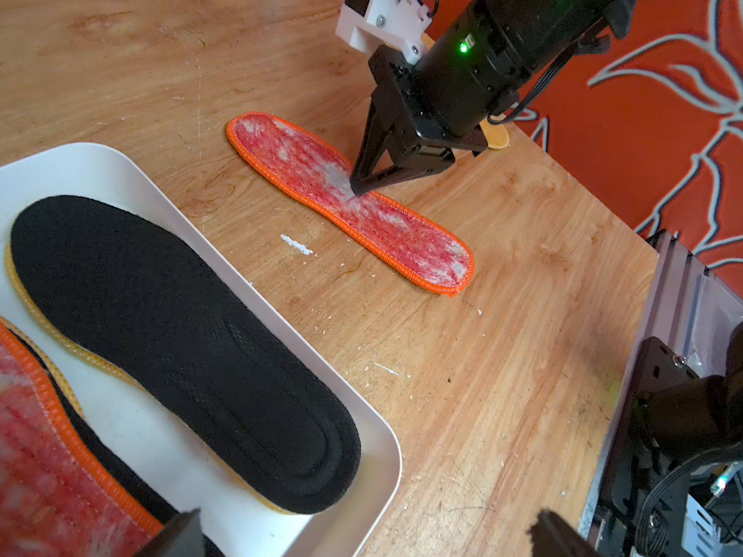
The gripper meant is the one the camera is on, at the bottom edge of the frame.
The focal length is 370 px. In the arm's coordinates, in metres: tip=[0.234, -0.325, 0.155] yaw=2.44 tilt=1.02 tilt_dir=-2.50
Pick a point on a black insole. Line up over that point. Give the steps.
Black insole: pixel (113, 278)
Where the gripper would land: (280, 536)
Error right in the picture ≈ -0.112 m
Error up in the picture ≈ 0.122 m
Picture right, in the arm's axes = (cos(yaw), sin(yaw)) = (cos(2.44), sin(2.44)) = (-0.764, 0.645)
Picture up, in the arm's axes = (-sin(yaw), cos(yaw)) = (-0.645, -0.764)
Move = error right × picture right + error up × picture up = -0.112 × (-0.764, 0.645) + 0.122 × (-0.645, -0.764) = (0.007, -0.165) m
New position = tip + move = (0.234, -0.325) + (0.007, -0.165) = (0.241, -0.490) m
Length of the move = √(0.007² + (-0.165)²) = 0.165 m
Already lined up (within 0.02 m)? 0.165 ≥ 0.02, so no
